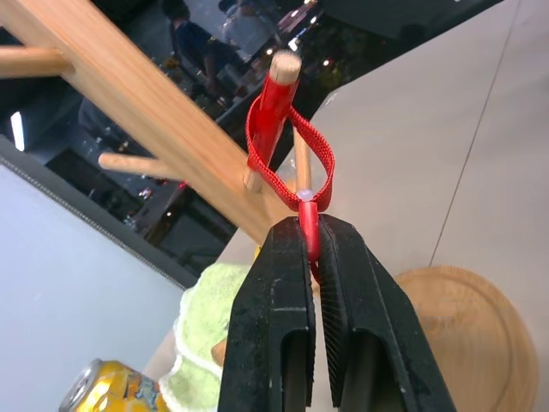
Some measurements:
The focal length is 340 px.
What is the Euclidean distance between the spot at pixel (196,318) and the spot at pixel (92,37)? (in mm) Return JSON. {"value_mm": 298}
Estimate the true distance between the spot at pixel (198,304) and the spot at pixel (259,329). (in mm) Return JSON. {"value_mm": 332}
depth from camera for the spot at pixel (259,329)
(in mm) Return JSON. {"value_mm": 62}
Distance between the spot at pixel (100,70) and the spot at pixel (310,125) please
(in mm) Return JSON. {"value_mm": 85}
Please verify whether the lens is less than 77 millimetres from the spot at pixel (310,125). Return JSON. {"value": false}
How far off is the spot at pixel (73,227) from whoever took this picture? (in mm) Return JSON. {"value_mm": 900}
